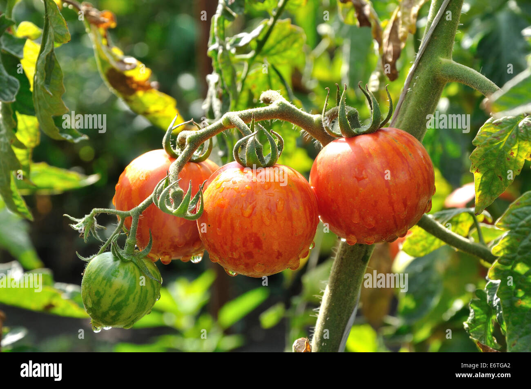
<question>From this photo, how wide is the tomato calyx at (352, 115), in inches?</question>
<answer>Something like 1.3 in.</answer>
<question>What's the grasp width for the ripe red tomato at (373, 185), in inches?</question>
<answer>Around 2.1 in, I'd say.</answer>
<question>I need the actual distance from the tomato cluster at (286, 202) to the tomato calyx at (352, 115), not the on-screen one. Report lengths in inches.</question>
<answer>Looks like 2.3 in.</answer>
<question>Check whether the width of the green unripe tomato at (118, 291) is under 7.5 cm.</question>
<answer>Yes.</answer>
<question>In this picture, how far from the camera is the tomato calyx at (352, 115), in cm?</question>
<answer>Looks like 35.6 cm.</answer>
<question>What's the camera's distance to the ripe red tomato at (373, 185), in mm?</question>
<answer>331 mm, roughly.</answer>
